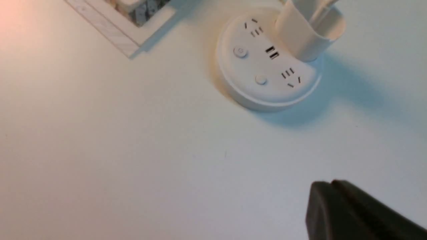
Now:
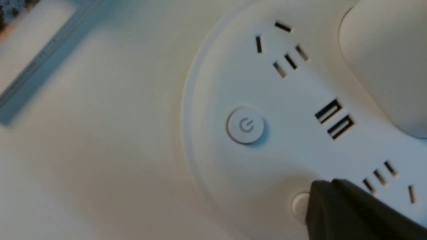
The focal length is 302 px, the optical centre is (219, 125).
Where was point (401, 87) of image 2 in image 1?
[291, 38]
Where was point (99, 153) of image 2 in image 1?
[181, 66]
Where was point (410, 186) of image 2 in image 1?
[299, 77]
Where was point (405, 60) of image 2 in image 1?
[290, 27]
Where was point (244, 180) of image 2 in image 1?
[239, 69]
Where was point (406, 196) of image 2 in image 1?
[297, 80]
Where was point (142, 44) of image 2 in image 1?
[200, 27]
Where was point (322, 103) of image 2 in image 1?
[268, 47]
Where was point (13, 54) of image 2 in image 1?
[151, 26]
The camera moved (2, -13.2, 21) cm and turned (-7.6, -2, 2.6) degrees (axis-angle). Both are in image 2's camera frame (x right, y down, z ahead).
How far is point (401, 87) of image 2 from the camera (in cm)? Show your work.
In image 1: (291, 38)
Lens distortion: small
With the camera's turn undone = (291, 38) rotated by (7.6, 2, -2.6) degrees = (301, -12)
Disparity in x = 301 - 401 = -100 px
Pixels from centre = 301 - 219 = 82 px
Depth = (focal length * move right - pixels from centre * move ahead) / disparity = (302 * 2 - 82 * 21) / (-100) = (604 - 1722) / (-100) = -1118 / (-100) = 11.2 cm
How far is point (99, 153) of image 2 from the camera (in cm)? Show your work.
In image 1: (181, 66)
Lens distortion: small
With the camera's turn undone = (181, 66) rotated by (7.6, 2, -2.6) degrees = (187, 25)
Disparity in y = 25 - 153 = -128 px
Pixels from centre = 25 - 125 = -100 px
Depth = (focal length * move down - pixels from centre * move ahead) / disparity = (302 * (-13.2) - (-100) * 21) / (-128) = (-3986.4 - (-2100)) / (-128) = -1886.4 / (-128) = 14.7 cm
